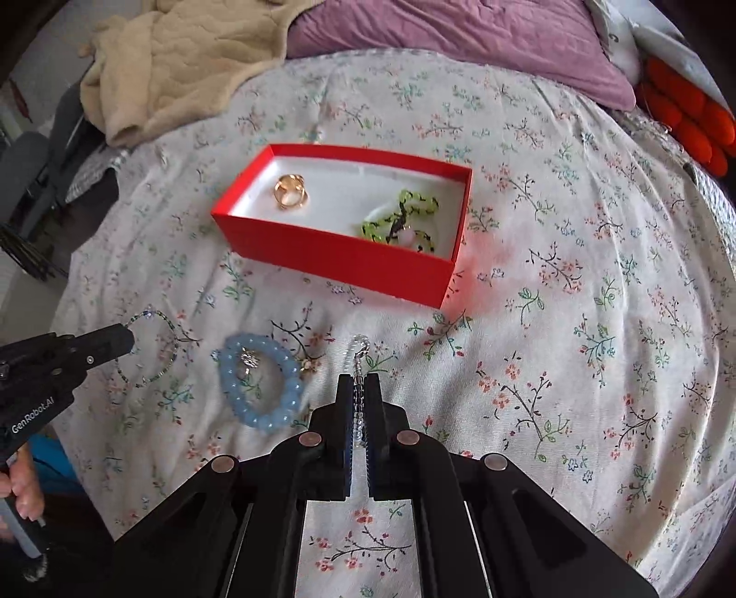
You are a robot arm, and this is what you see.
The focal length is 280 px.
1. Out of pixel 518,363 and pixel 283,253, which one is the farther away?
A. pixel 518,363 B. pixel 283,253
B
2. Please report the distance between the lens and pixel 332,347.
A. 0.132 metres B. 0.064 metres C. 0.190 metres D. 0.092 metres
C
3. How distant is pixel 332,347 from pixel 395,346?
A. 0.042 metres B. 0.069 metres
A
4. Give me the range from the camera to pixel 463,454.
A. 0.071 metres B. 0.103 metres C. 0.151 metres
C
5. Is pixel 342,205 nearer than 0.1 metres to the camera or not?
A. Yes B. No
B
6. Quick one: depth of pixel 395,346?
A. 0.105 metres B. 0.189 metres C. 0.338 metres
B
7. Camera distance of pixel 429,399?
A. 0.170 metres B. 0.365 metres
A
